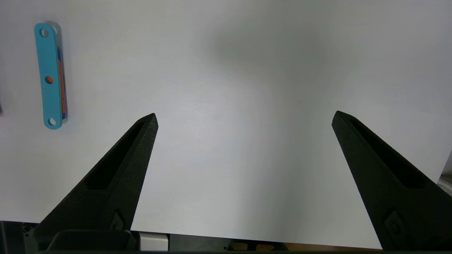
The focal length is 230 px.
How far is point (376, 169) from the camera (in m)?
0.088
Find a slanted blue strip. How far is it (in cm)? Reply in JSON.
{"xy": [46, 42], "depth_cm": 24.6}
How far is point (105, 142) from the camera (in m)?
0.294
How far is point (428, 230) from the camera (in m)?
0.066
